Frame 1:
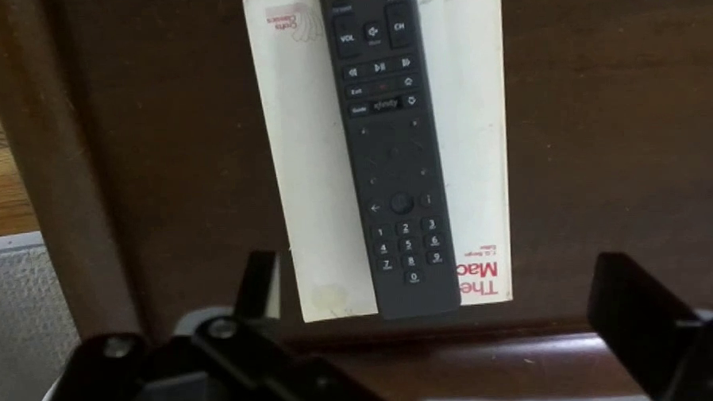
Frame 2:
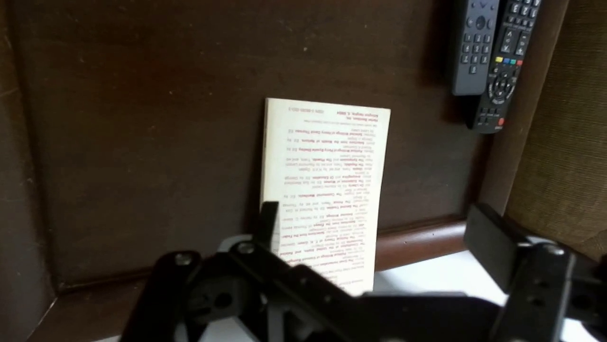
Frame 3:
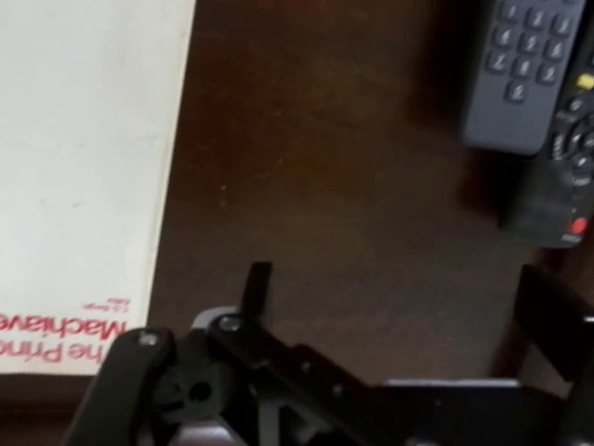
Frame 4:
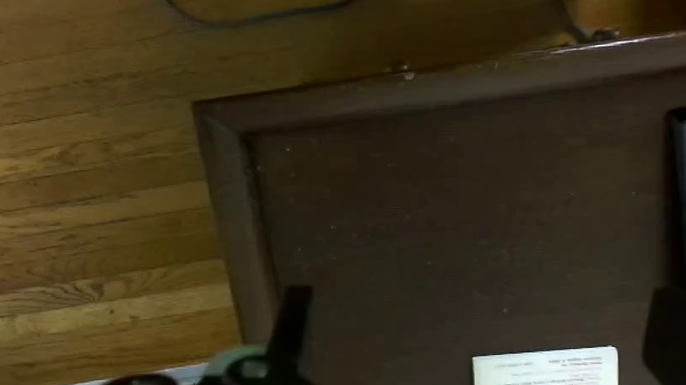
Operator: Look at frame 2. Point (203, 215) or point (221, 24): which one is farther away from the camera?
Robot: Point (203, 215), by depth.
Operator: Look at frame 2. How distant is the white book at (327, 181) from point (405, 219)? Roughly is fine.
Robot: Just about 14 cm.
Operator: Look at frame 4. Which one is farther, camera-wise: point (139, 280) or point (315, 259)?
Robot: Point (139, 280), I'd say.
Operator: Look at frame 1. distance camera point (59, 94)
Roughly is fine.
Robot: Roughly 30 cm.
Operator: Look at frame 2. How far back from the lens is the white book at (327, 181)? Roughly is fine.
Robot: I'd say 32 cm.
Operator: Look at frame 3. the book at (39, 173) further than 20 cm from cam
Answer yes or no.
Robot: no
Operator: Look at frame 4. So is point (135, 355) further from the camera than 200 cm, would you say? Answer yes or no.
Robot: no
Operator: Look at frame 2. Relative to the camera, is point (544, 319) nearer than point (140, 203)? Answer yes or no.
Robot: yes
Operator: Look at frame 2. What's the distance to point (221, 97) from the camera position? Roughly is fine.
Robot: Somewhere near 27 cm.
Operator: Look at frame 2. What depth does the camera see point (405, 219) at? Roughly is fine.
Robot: That's 41 cm.
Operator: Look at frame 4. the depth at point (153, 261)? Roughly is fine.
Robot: Estimated at 119 cm.
